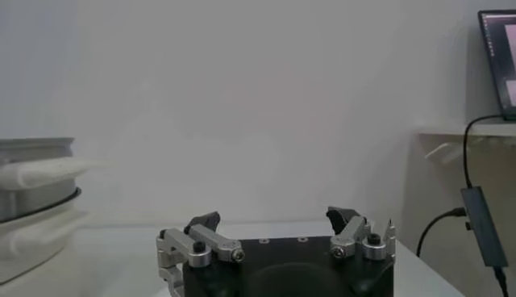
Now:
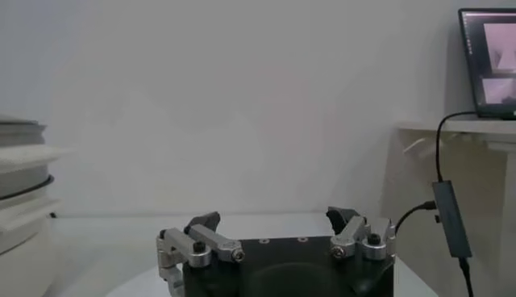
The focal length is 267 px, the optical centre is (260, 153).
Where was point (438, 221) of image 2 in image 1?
[469, 228]
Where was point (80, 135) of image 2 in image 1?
[100, 148]
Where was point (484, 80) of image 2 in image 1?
[507, 82]
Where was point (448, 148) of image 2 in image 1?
[475, 153]
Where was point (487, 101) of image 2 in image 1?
[512, 103]
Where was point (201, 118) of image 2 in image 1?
[218, 128]
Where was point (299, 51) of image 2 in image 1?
[315, 59]
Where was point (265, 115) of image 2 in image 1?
[283, 123]
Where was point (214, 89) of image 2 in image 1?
[232, 99]
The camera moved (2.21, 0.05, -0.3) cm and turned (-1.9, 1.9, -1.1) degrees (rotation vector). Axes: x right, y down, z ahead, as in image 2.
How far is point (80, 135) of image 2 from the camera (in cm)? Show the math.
Same point in image 1: (100, 148)
Lens distortion: small
With the camera's turn undone = (100, 148) rotated by (1.9, -1.9, 1.1) degrees = (88, 136)
Disparity in x = 88 - 80 = 8 px, too small to triangulate
Estimated depth ≈ 61.9 cm
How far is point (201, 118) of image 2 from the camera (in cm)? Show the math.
Same point in image 1: (218, 128)
Lens distortion: small
With the camera's turn undone = (218, 128) rotated by (1.9, -1.9, 1.1) degrees = (209, 118)
Disparity in x = 209 - 201 = 8 px, too small to triangulate
Estimated depth ≈ 62.5 cm
